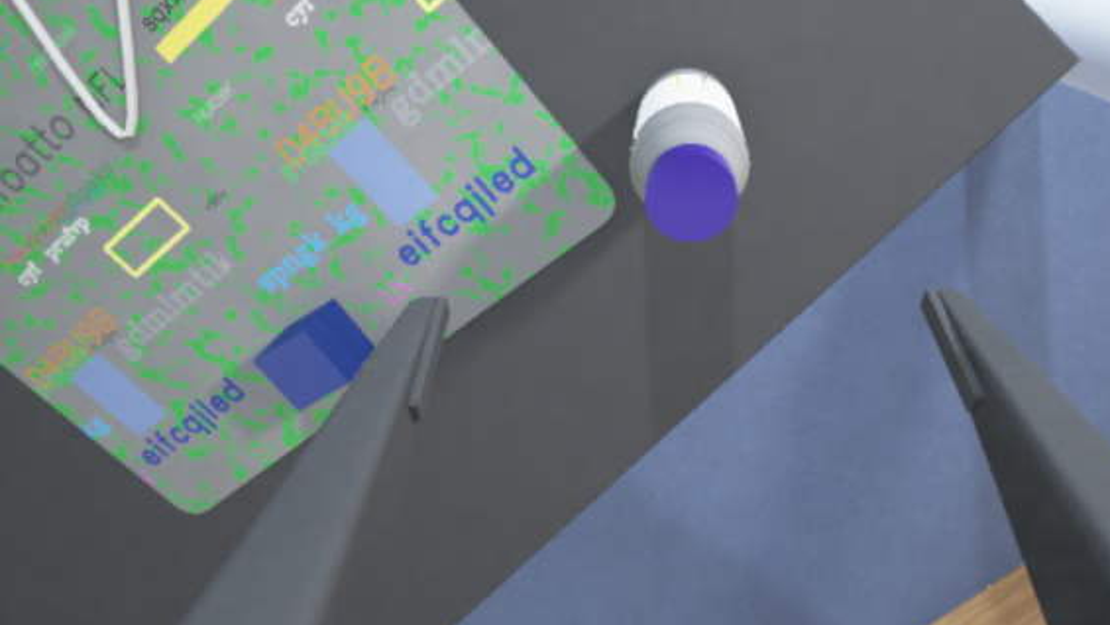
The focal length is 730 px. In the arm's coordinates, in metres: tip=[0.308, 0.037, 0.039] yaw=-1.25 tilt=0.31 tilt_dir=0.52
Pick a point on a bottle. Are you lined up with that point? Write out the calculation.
Bottle: at (688, 156)
Spot straight below the gripper: (680, 134)
Error right in the image ≈ 0.003 m
Error up in the image ≈ -0.002 m
Image right, in the arm's axes = (cos(yaw), sin(yaw)) = (cos(-1.25), sin(-1.25)) = (0.315, -0.949)
Image up, in the arm's axes = (-sin(yaw), cos(yaw)) = (0.949, 0.315)
Move = error right · image right + error up · image up = 0.003 · (0.315, -0.949) + (-0.002) · (0.949, 0.315) = (-0.001, -0.003) m
New position = tip + move = (0.308, 0.037) + (-0.001, -0.003) = (0.307, 0.034) m
Length of the move = √((-0.001)² + (-0.003)²) = 0.003 m
Lined up (within 0.02 m)? 0.003 < 0.02, so yes
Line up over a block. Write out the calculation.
Block: at (315, 354)
Spot straight below the gripper: (680, 134)
Error right in the image ≈ -0.177 m
Error up in the image ≈ -0.127 m
Image right, in the arm's axes = (cos(yaw), sin(yaw)) = (cos(-1.25), sin(-1.25)) = (0.315, -0.949)
Image up, in the arm's axes = (-sin(yaw), cos(yaw)) = (0.949, 0.315)
Move = error right · image right + error up · image up = -0.177 · (0.315, -0.949) + (-0.127) · (0.949, 0.315) = (-0.176, 0.128) m
New position = tip + move = (0.308, 0.037) + (-0.176, 0.128) = (0.132, 0.165) m
Length of the move = √((-0.176)² + 0.128²) = 0.218 m
Lined up before the move (within 0.02 m)? 0.218 ≥ 0.02, so no
